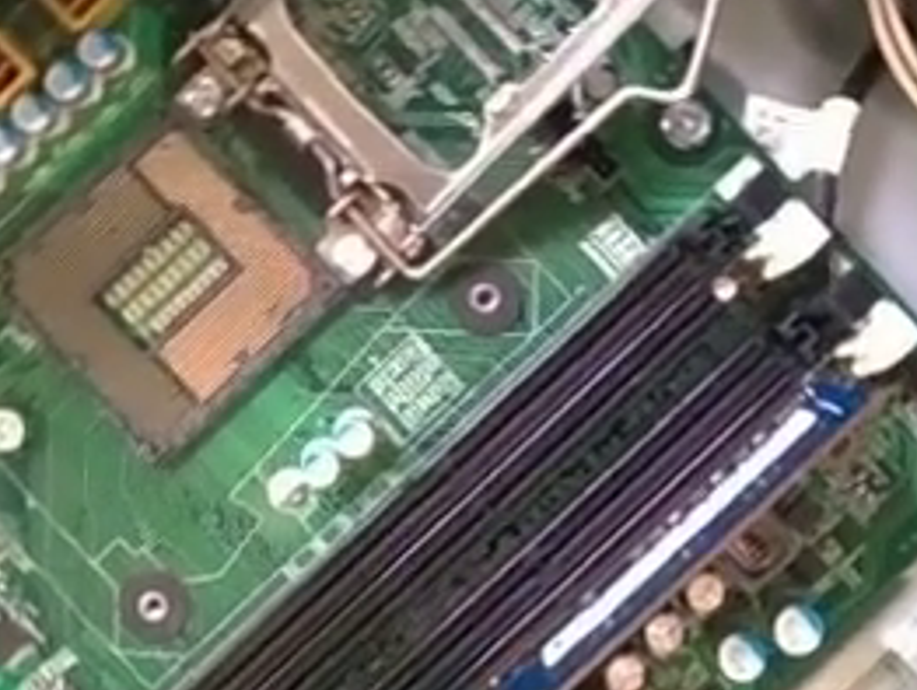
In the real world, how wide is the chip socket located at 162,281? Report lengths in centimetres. About 3.9 centimetres.
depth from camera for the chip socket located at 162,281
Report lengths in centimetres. About 22.6 centimetres.
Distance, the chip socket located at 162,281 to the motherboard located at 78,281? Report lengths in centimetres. About 1.3 centimetres.
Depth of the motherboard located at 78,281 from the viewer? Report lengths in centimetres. About 22.5 centimetres.
